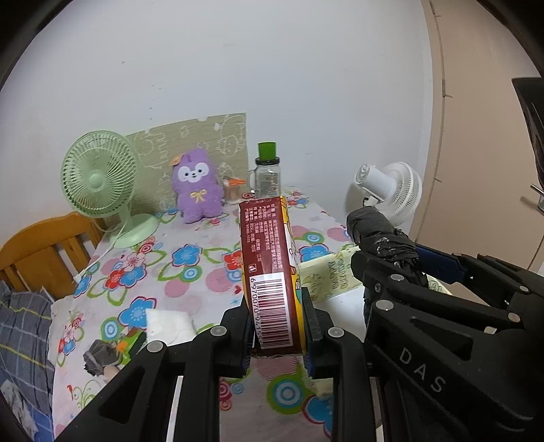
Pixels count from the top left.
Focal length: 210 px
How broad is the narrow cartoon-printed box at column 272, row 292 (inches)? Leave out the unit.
0.9

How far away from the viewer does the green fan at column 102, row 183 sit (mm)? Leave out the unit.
336

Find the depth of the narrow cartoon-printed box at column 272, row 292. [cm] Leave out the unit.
8.2

